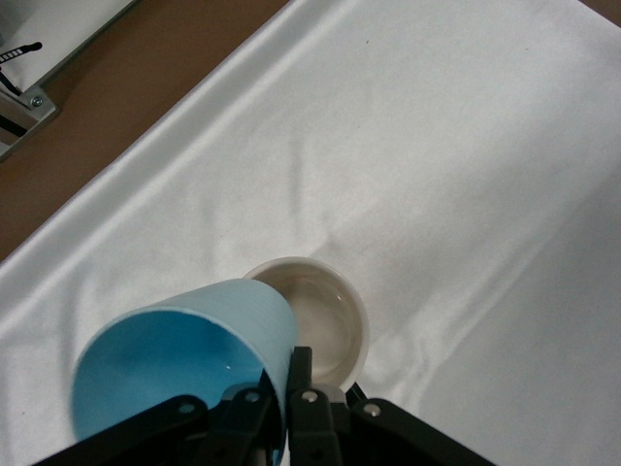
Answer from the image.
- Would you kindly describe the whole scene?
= A black gripper at the bottom of the view is at the rim of a light blue cup that lies tilted, with a round, off-white cup or bowl right beside it. They are on a slightly wrinkled white cloth spread over a brown surface. Part of a metal frame with a black cable tie shows in the top left corner.
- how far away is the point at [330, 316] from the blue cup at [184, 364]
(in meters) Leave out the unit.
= 0.149
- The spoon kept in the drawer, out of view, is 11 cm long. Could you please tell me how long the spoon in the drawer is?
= The spoon in the drawer is 11 cm long.
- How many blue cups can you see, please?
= One
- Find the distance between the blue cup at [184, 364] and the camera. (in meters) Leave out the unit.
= 0.186
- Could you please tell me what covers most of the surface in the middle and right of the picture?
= A white cloth
